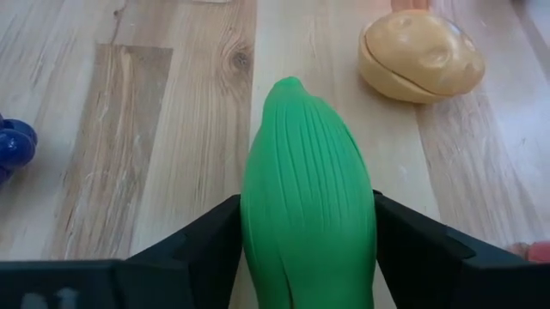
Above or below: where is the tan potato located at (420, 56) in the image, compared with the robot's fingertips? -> above
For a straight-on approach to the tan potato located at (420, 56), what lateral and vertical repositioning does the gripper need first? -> 5.3 cm right, then 5.6 cm up
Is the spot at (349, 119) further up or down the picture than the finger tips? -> up
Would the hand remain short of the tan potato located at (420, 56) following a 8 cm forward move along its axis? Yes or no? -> no
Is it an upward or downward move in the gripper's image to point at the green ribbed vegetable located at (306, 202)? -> up
